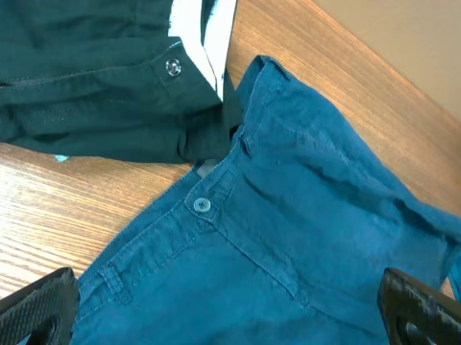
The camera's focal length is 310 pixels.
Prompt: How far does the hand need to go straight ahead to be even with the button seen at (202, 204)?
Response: 8.6 inches.

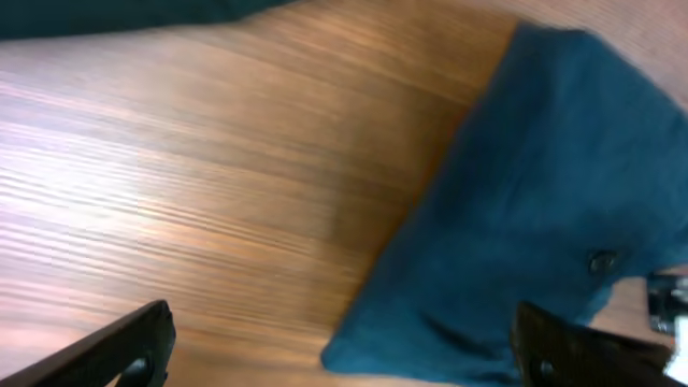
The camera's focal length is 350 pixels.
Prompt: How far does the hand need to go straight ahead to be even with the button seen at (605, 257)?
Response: 6.8 inches.

